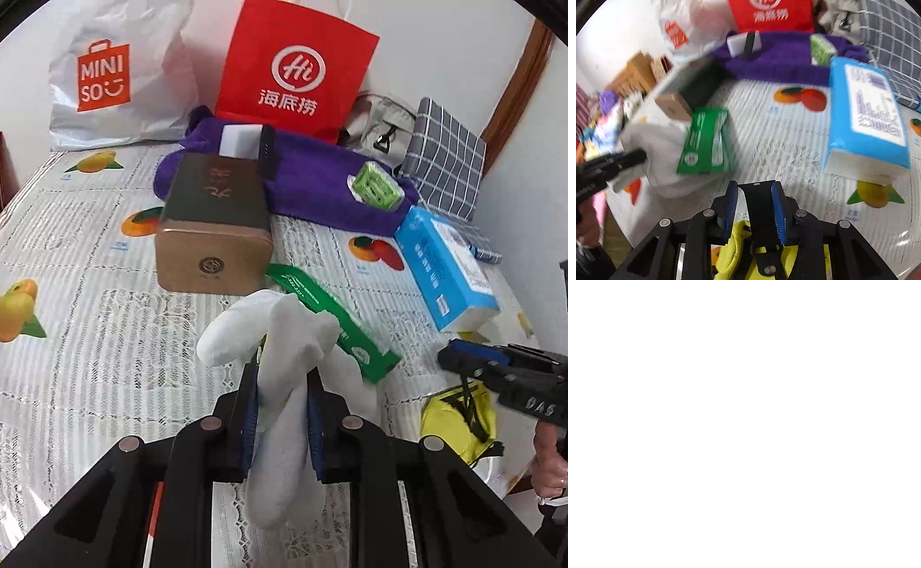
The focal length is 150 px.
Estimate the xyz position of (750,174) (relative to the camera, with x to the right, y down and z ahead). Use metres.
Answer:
(0.002, 0.039, 0.163)

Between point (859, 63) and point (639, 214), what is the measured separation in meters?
0.409

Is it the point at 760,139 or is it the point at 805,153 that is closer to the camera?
the point at 805,153

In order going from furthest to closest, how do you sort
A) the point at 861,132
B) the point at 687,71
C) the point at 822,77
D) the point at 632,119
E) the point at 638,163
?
1. the point at 632,119
2. the point at 687,71
3. the point at 822,77
4. the point at 638,163
5. the point at 861,132

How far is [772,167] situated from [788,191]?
33mm

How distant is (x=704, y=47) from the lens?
1.256 ft

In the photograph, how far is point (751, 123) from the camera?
0.204 meters

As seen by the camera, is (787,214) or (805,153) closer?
(787,214)

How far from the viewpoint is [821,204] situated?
12.2 centimetres

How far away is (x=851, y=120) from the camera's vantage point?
0.336ft

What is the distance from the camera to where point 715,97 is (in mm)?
262

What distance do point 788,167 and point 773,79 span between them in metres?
0.158

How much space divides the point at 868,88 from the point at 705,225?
19.4 cm

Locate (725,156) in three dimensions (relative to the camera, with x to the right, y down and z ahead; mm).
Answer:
(-26, 18, 161)

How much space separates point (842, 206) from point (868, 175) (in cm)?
4.2

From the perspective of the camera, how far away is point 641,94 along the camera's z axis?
0.929 m

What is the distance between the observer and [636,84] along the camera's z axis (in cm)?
83.5

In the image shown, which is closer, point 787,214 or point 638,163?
point 787,214

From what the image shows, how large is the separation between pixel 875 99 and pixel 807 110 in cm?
10.1

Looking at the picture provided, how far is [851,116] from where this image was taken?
0.341 feet

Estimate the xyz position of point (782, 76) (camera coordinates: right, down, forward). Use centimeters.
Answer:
(5.5, -10.7, 22.6)

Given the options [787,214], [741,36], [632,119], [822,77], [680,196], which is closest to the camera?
[787,214]

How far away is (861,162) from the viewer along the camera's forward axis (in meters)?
0.094
